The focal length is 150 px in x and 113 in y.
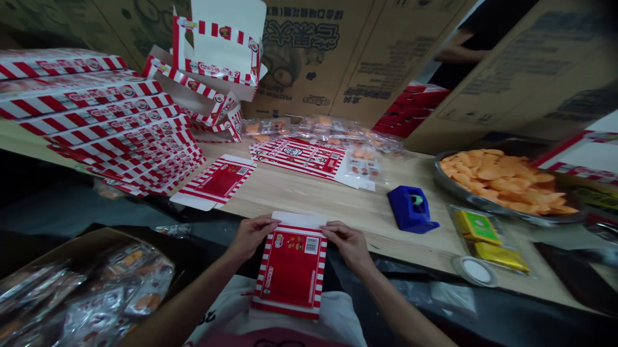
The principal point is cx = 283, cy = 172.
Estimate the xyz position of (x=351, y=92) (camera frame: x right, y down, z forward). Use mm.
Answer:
(265, -414, 594)

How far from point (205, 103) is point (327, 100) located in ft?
1.635

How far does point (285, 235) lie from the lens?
0.331m

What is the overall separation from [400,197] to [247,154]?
20.81 inches

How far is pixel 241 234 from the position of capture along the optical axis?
29.7cm

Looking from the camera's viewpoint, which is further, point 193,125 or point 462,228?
point 193,125

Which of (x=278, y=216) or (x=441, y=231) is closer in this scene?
(x=278, y=216)

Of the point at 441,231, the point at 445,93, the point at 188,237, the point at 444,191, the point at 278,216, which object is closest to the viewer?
the point at 278,216

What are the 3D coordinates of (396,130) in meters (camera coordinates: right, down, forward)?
(0.597, -0.292, 0.803)

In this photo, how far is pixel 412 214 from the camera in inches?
15.13

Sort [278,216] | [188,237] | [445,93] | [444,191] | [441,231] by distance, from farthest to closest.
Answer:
[188,237] → [445,93] → [444,191] → [441,231] → [278,216]

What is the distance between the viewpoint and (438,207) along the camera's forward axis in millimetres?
466

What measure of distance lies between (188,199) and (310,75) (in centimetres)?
70.8

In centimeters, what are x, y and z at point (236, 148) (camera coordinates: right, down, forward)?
(-18.9, -12.7, 61.6)

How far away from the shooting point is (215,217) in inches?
41.18

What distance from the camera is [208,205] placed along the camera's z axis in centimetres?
41.1

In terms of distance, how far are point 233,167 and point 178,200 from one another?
0.665 feet

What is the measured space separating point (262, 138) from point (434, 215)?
0.685m

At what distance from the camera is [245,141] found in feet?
2.164

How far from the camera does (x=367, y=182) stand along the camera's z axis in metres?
0.518

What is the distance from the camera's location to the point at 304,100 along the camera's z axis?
2.166 ft

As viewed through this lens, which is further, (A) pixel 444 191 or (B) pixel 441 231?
(A) pixel 444 191

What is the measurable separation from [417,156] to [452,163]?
19.3cm
